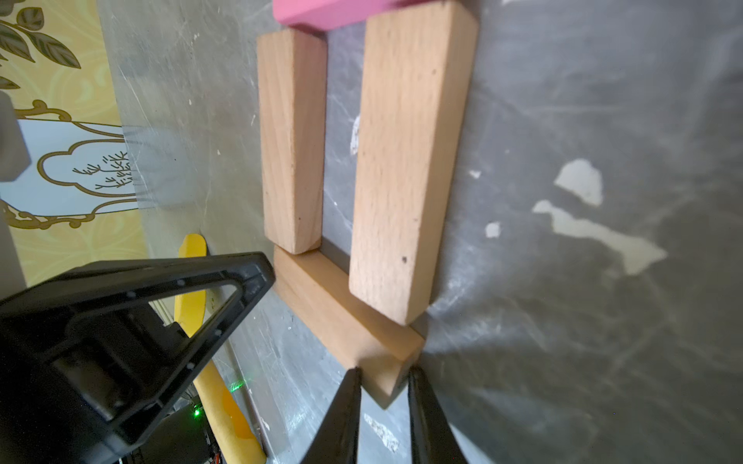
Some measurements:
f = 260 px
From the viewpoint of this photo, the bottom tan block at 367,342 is 9cm away.
